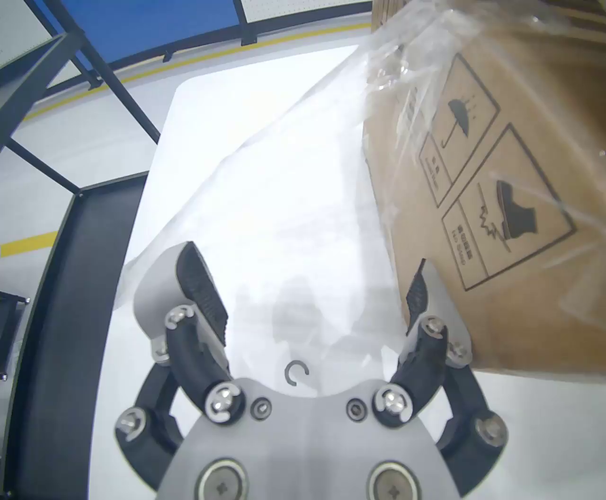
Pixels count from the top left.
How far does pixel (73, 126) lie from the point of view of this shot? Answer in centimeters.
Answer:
about 147.7 cm
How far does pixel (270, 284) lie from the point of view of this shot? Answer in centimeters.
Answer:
about 20.5 cm
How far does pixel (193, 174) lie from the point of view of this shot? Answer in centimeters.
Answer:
about 27.9 cm
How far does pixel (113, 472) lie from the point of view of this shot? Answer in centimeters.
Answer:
about 15.3 cm
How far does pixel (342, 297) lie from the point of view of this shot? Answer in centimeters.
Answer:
about 19.2 cm
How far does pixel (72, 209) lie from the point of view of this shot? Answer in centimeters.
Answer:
about 56.9 cm
